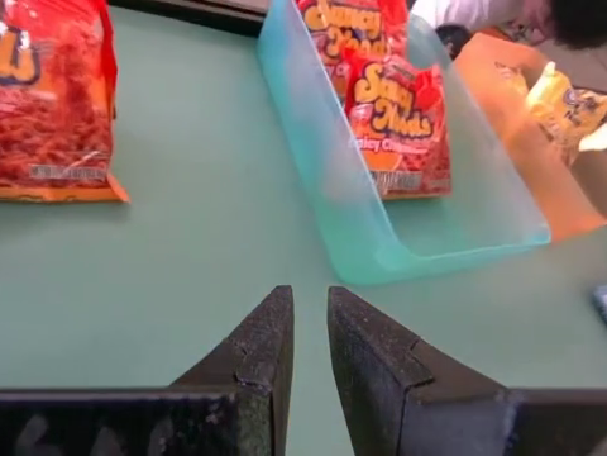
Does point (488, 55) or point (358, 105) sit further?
point (488, 55)

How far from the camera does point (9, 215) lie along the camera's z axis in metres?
0.196

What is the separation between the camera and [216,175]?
0.278 meters

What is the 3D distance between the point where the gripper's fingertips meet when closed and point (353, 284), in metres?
0.190

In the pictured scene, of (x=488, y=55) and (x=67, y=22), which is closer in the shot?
(x=67, y=22)

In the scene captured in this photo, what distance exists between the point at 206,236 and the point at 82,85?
10.7 cm

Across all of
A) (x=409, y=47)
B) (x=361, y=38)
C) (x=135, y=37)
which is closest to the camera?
(x=135, y=37)

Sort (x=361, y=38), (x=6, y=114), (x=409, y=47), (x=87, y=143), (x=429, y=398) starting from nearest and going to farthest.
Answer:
(x=429, y=398), (x=6, y=114), (x=87, y=143), (x=361, y=38), (x=409, y=47)

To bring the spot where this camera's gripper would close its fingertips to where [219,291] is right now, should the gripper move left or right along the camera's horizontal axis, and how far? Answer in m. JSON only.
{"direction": "left", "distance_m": 0.052}

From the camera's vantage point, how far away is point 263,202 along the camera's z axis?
0.289m

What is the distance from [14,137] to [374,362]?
0.668 ft

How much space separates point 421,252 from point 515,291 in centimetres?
11.6

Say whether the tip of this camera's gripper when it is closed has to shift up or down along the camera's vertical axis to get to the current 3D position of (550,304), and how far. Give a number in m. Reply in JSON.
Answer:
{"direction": "down", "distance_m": 0.056}

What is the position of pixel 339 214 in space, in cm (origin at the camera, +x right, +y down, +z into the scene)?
(2.4, -0.9, 28.3)

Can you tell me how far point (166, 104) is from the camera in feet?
0.929

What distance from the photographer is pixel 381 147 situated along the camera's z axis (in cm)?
32.0

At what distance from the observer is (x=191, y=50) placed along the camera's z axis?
0.321m

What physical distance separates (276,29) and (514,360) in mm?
334

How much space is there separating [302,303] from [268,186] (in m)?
0.089

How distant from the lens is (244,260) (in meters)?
0.259

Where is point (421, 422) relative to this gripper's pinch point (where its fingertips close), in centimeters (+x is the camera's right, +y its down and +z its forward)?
(1.3, 0.5, -5.5)

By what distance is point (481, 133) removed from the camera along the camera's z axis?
389 millimetres

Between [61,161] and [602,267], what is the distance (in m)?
0.585

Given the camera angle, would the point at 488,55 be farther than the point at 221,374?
Yes

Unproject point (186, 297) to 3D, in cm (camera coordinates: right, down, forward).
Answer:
(-6.6, 3.9, 22.7)

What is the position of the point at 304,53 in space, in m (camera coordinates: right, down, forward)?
(0.000, -0.127, 0.302)

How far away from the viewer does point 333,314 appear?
0.312ft
